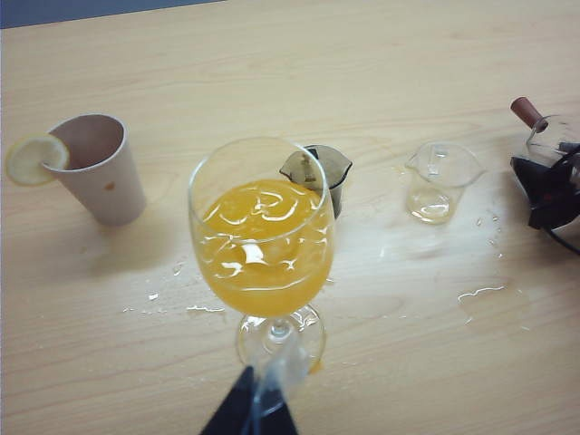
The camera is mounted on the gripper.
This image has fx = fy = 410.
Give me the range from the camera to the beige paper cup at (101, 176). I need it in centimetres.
35.8cm.
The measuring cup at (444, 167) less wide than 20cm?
Yes.
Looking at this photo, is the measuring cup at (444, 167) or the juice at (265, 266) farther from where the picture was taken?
The measuring cup.
